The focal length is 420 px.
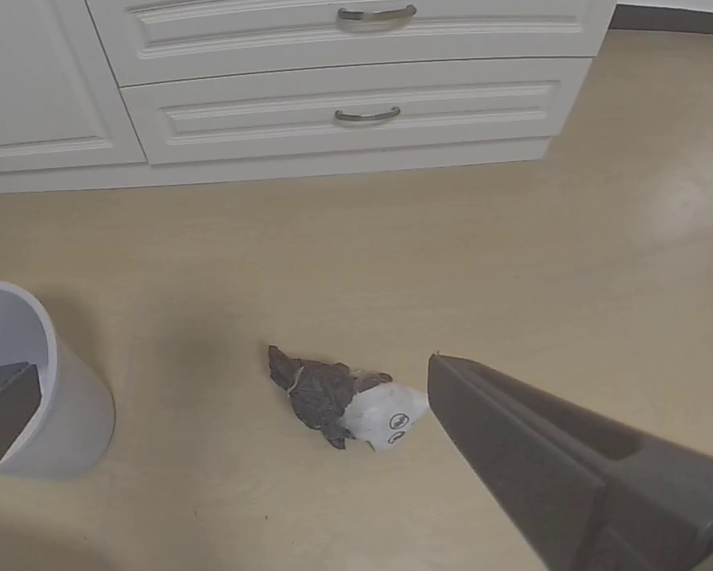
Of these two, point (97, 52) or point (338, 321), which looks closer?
point (97, 52)

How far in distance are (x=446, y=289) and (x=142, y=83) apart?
585 millimetres

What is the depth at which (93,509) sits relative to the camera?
48.8 cm

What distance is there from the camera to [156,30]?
441 millimetres

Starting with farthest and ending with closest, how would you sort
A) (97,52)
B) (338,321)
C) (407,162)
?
(407,162)
(338,321)
(97,52)

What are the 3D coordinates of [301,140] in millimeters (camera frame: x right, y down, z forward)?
(-88, -246, 687)

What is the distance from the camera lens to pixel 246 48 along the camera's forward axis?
499mm

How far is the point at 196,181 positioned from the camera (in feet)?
2.453

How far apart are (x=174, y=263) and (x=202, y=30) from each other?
1.300 ft

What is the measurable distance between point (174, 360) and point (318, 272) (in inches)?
10.60

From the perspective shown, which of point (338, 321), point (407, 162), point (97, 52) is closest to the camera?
point (97, 52)

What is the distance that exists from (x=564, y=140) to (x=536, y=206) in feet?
0.742

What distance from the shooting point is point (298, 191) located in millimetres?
778

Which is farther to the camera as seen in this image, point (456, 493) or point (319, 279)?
point (319, 279)

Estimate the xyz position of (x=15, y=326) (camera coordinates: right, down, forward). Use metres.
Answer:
(-0.424, 0.081, 0.430)

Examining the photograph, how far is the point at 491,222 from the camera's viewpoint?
30.91 inches

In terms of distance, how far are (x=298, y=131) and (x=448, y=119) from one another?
0.265 meters

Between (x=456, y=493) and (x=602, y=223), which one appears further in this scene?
(x=602, y=223)

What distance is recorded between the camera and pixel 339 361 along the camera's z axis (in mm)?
639

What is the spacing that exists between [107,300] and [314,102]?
1.578 ft

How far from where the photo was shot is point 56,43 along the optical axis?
1.363 feet

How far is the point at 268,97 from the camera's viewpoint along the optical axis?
0.590m

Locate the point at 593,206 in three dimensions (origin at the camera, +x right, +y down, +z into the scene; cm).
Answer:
(48.2, -13.0, 82.4)
